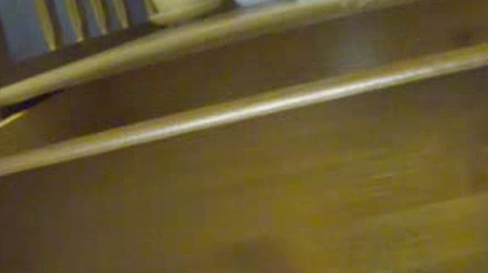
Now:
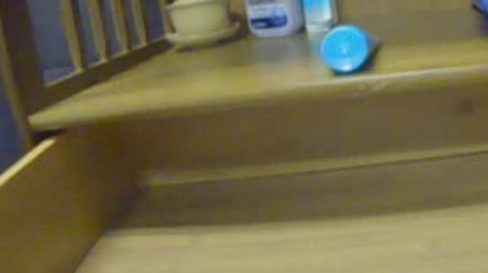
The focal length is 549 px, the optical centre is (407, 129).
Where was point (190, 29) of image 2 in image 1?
[171, 4]
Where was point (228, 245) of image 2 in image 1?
hidden
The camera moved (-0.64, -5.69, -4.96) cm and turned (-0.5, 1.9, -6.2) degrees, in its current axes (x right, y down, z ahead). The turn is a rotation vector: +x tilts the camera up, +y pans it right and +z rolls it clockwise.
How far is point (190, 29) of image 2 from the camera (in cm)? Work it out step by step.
In image 1: (171, 4)
Lens distortion: too large to triangulate
Estimated depth ≈ 58.9 cm
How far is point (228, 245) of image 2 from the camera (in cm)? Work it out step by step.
In image 1: hidden, so can't triangulate
Estimated depth ≈ 38.5 cm
